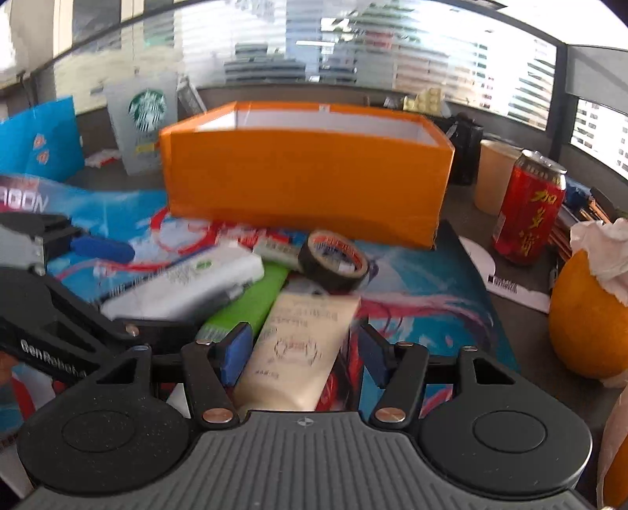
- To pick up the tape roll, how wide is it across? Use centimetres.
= 5
